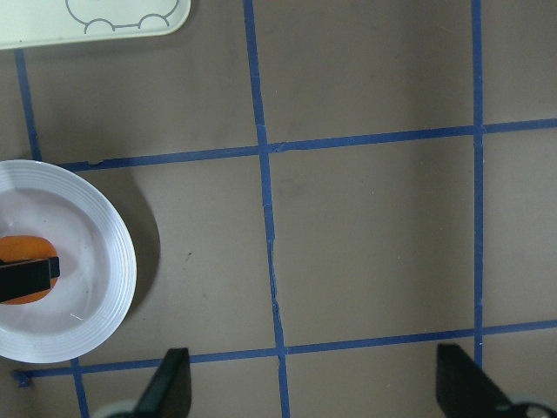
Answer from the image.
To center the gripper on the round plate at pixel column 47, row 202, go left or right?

Easy: left.

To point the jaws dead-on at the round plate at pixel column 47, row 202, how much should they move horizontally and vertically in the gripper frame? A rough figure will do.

It's 26 cm left and 4 cm up.

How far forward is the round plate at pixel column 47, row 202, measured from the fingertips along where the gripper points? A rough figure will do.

Around 28 cm forward.

